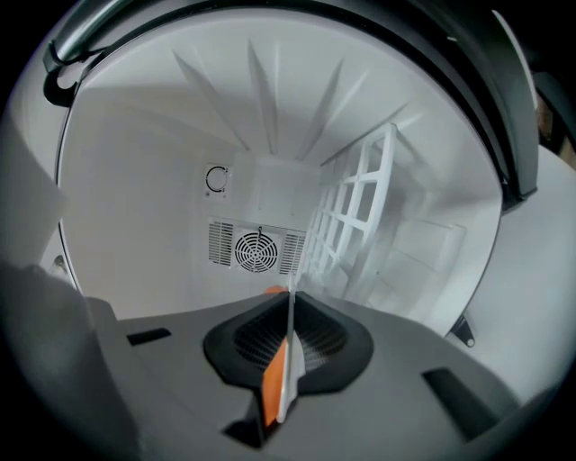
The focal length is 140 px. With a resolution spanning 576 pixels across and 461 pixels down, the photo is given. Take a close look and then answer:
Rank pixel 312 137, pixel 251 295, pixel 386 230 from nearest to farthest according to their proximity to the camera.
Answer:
pixel 312 137, pixel 386 230, pixel 251 295

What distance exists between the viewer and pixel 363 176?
89 millimetres

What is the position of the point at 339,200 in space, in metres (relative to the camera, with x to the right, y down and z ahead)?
(0.049, -0.026, 0.131)

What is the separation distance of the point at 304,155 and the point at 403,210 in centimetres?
19.9

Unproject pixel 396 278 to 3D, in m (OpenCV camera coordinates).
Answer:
(0.187, 0.094, 0.198)

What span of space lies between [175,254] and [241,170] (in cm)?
18.4

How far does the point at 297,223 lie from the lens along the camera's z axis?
245mm

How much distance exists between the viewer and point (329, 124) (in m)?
0.08

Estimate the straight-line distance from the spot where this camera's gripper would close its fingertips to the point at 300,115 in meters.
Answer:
0.13

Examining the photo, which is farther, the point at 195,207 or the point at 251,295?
the point at 251,295

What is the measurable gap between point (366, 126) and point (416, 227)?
19.9 centimetres

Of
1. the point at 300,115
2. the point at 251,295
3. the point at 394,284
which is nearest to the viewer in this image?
the point at 300,115

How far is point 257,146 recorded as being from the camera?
161 millimetres

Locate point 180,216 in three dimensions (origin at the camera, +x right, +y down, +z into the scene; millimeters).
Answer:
(-185, -16, 189)

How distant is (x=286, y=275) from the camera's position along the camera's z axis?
0.888 ft

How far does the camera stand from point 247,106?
0.07m

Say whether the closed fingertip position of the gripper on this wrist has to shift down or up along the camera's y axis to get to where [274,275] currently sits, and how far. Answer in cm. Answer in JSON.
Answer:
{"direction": "down", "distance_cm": 4.7}

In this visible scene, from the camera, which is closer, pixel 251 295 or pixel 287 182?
pixel 287 182

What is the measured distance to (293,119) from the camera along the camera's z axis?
0.279ft

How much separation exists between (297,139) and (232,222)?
0.18 meters

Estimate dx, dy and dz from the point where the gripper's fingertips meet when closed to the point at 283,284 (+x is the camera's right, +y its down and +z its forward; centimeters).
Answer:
(-0.9, 7.5, 17.3)

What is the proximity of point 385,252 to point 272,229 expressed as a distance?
22.6cm

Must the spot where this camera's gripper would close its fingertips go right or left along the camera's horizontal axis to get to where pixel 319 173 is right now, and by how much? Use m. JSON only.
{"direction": "right", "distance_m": 0.055}

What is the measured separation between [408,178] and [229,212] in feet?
0.91

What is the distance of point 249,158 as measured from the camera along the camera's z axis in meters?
0.21

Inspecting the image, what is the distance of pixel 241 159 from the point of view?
20.7 cm

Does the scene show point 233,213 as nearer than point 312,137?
No
